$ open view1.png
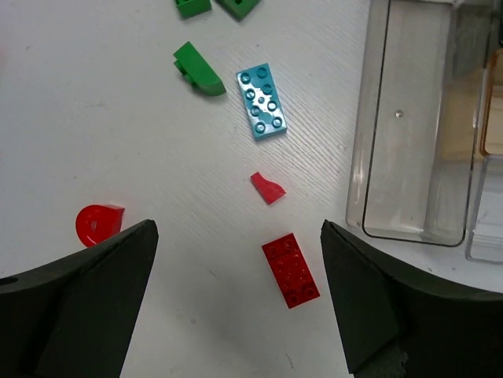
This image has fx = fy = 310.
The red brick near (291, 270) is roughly 32 mm across.
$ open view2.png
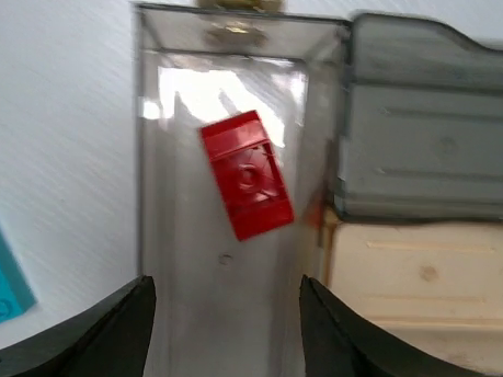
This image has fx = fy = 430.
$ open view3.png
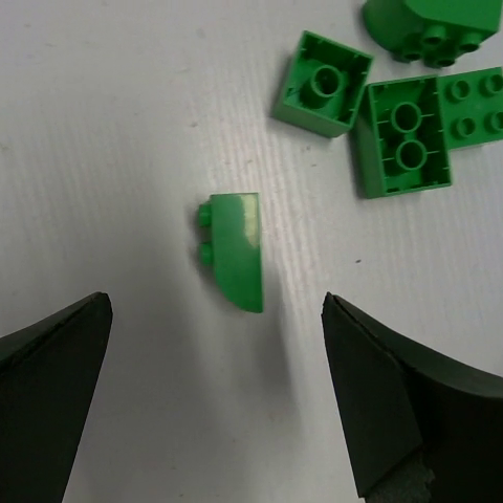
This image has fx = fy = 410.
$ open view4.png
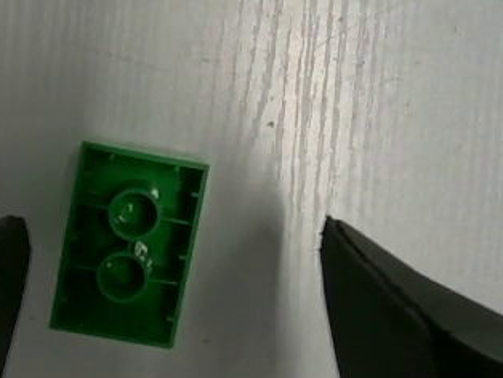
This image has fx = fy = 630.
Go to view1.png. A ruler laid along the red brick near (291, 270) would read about 62 mm.
